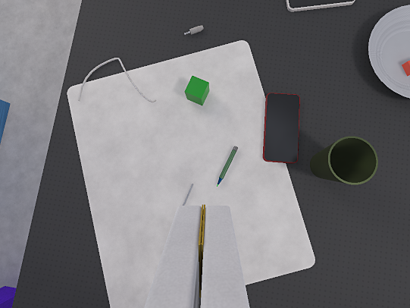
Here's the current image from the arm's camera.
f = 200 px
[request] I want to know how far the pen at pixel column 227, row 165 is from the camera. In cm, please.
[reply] 39.5 cm
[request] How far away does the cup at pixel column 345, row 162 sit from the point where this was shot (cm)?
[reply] 36.6 cm
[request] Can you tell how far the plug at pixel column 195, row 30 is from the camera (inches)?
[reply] 17.4 in
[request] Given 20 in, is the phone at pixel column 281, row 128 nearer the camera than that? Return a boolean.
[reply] true
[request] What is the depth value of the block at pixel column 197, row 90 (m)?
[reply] 0.393 m
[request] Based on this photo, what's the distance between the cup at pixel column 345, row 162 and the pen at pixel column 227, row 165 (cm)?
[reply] 22.0 cm
